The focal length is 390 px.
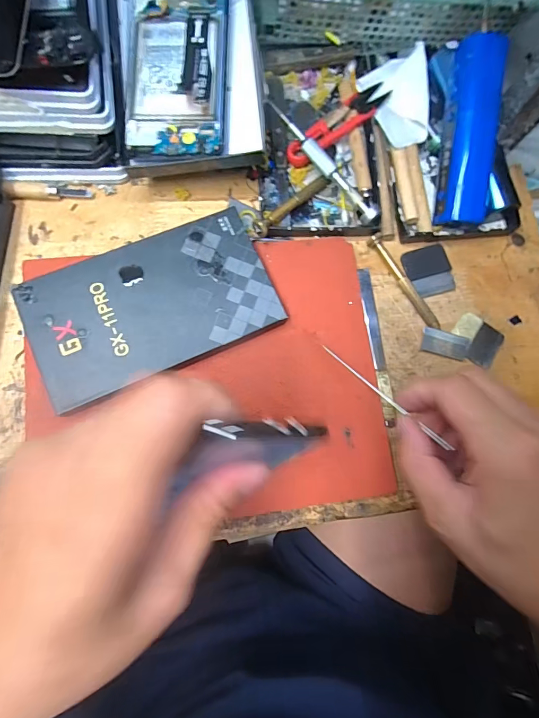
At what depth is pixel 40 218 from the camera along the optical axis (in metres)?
0.30

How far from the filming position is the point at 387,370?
309 millimetres

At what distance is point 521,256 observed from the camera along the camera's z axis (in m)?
0.34

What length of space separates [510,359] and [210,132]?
0.29 metres

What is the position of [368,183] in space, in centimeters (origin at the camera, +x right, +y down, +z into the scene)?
(8.1, -14.4, 32.0)

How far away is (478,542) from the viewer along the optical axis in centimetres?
18.9

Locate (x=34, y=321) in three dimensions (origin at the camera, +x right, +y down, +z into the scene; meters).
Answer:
(-0.162, -0.026, 0.269)

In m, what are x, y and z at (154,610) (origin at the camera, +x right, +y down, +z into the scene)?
(-0.043, 0.094, 0.145)

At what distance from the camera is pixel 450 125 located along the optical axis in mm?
305

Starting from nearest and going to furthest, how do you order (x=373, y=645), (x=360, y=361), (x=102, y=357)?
(x=102, y=357), (x=360, y=361), (x=373, y=645)

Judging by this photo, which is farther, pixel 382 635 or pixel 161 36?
pixel 382 635

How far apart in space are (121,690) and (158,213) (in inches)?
16.81

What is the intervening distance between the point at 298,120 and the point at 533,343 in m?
0.27

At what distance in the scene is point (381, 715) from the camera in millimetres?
289

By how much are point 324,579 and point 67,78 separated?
47.5cm

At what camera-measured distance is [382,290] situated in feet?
1.06

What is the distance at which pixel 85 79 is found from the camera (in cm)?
24.9

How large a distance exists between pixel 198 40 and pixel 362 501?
0.35 meters

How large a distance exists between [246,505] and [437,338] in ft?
0.65

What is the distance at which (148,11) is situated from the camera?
0.921ft

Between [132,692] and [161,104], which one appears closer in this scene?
[161,104]

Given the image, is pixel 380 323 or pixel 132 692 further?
pixel 132 692

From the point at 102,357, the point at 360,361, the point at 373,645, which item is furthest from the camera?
the point at 373,645
